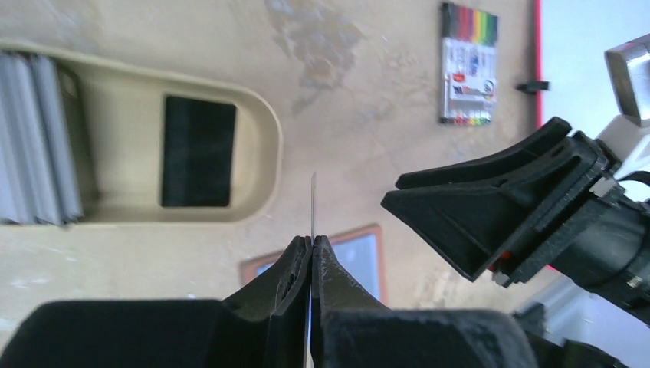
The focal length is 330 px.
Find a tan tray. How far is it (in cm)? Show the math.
Pixel: (125, 90)
Endpoints: (116, 222), (147, 69)
Apparent span = sqrt((147 - 116)**2 + (222 - 69)**2) = 156 px
Real span ~ 10.9 cm
Depth = focal length * real span / apparent span = 330 * 10.9 / 156 = 23.1 cm
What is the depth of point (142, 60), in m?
0.239
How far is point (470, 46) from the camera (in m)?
0.402
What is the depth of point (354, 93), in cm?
33.8
